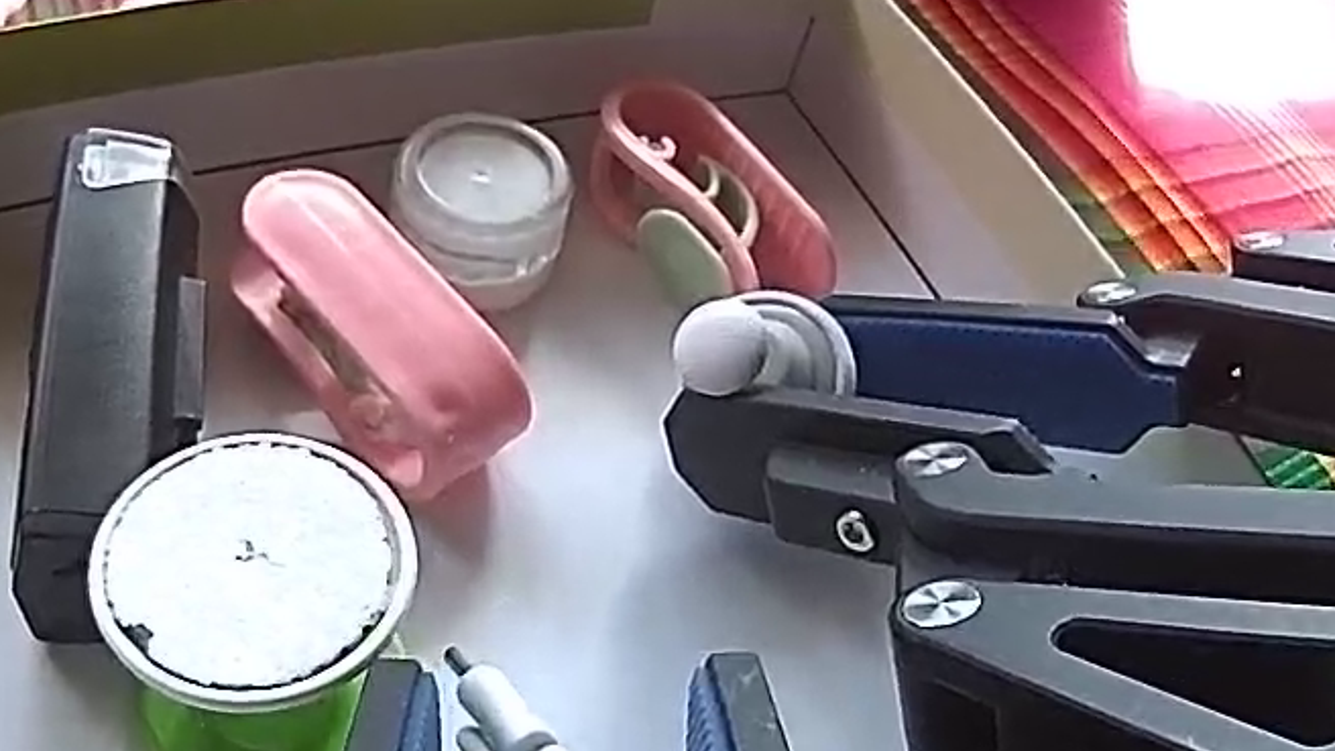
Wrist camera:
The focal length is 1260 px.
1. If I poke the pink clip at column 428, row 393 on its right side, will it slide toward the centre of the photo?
no
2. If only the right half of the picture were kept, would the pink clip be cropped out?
yes
